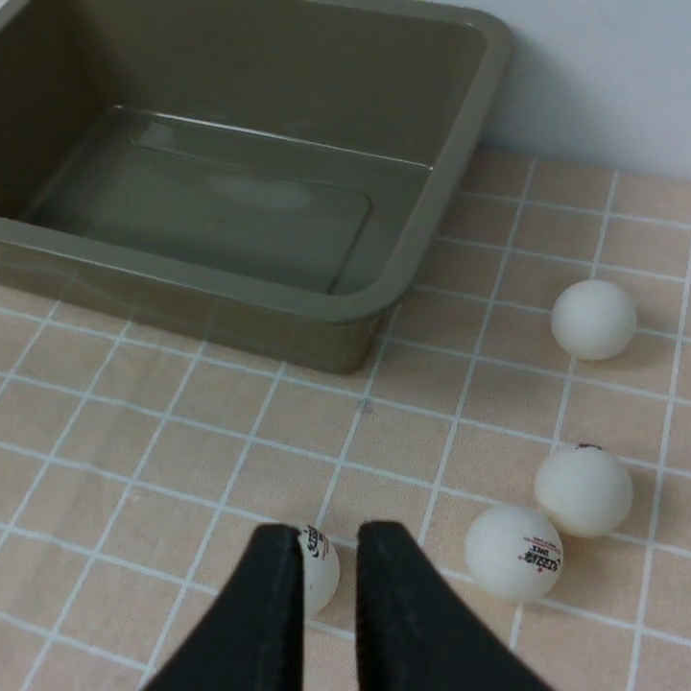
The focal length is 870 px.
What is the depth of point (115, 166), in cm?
57.5
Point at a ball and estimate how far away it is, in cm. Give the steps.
Position in the image: (592, 310)
Edge pixels: (551, 320), (636, 320)
Apparent size = 636 − 551 = 85 px
Actual size ≈ 4.0 cm
Distance from the camera = focal length × actual size ÷ apparent size = 870 × 4.0 ÷ 85 = 40.9 cm
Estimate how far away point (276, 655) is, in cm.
8.3
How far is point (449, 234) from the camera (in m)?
0.510
